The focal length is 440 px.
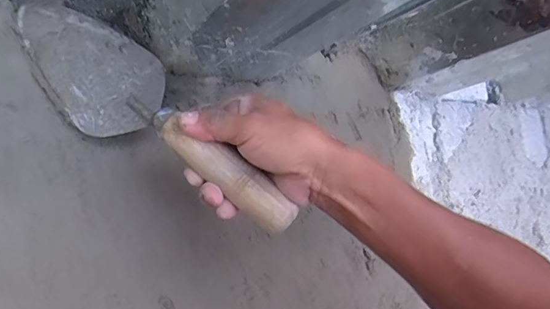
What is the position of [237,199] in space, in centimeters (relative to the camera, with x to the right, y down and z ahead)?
(-2.8, 3.4, 33.1)

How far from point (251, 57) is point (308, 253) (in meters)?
0.221

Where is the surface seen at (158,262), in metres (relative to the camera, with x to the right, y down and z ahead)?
(-0.105, 0.096, 0.396)

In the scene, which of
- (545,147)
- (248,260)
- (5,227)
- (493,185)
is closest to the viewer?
(5,227)

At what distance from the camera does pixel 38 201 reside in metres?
0.353

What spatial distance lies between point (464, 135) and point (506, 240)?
432 mm

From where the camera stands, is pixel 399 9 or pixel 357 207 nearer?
pixel 357 207

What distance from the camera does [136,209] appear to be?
395 mm

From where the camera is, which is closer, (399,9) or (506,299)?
(506,299)

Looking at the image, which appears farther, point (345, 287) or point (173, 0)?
point (345, 287)

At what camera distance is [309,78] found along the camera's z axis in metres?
0.532

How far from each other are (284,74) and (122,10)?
0.631ft

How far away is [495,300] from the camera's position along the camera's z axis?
12.01 inches

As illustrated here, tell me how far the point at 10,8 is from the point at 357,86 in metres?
0.388

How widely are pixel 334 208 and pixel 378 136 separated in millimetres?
282

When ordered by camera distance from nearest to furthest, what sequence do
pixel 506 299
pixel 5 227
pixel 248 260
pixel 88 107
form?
pixel 506 299, pixel 5 227, pixel 88 107, pixel 248 260

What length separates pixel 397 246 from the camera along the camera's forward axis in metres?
0.321

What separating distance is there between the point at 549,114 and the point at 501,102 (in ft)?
0.566

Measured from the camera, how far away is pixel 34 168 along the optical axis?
354 mm

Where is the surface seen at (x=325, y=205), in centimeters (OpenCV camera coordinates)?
(3.8, 3.8, 33.1)

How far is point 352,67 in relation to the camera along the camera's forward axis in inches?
22.63

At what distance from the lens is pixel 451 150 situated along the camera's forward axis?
0.704 meters

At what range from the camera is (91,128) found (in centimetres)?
37.2
